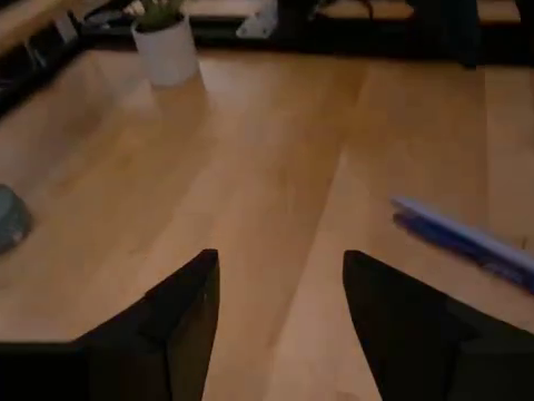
the pen side-to-side offset from the fingertips ... Right: 17.3 cm.
the pen ahead of fingertips along the gripper's pointing direction ... 13.8 cm.
